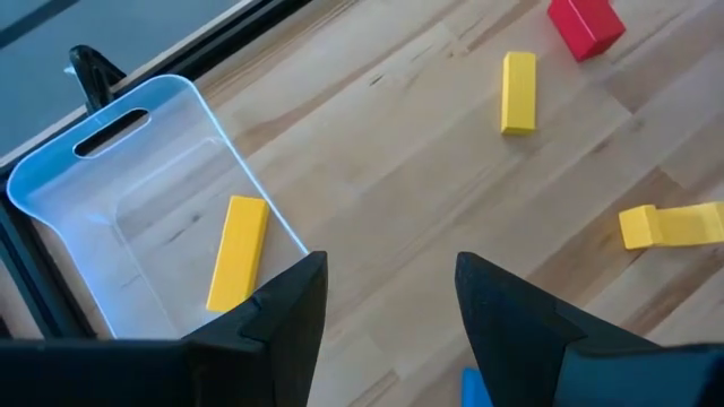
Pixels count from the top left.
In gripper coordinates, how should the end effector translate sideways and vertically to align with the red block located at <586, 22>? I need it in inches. 7 in right; 4 in up
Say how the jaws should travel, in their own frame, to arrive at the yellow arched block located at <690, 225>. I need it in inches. 9 in right; 2 in down; 6 in forward
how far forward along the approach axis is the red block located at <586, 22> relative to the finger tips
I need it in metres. 0.25 m
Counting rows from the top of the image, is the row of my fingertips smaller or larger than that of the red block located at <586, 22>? Larger
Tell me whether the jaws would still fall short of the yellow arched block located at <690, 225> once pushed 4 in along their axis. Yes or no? Yes
